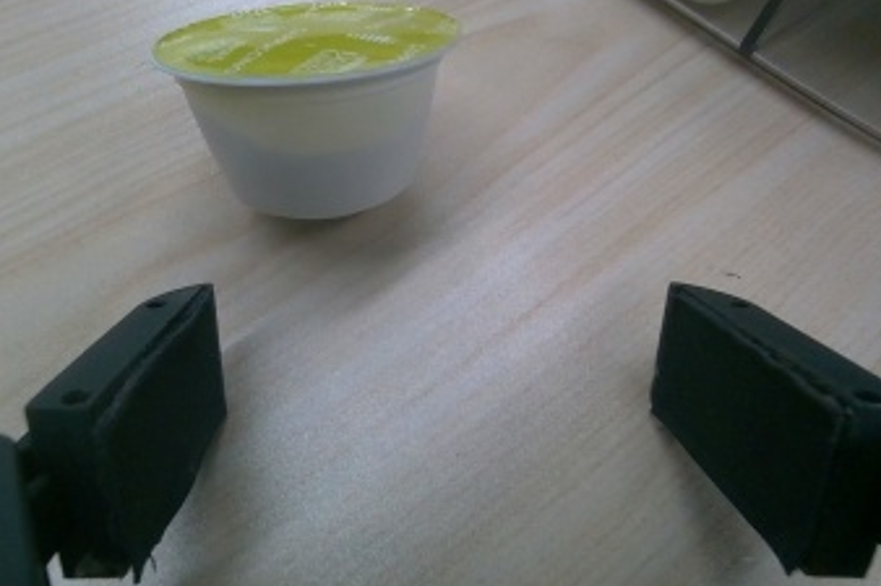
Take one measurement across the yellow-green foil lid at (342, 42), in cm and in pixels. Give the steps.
True size ≈ 5.2 cm
Edges: (157, 42), (452, 42)
Size in the image = 452 - 157 = 295 px
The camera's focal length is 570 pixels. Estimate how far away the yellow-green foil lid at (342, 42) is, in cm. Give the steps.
Depth = focal length × true size / size in the image = 570 × 5.2 / 295 = 10.0 cm
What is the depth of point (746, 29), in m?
0.146
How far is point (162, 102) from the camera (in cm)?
13.9
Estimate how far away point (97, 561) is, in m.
0.063
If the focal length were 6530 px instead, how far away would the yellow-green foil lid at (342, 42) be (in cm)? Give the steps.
Depth = focal length × true size / size in the image = 6530 × 5.2 / 295 = 115.1 cm
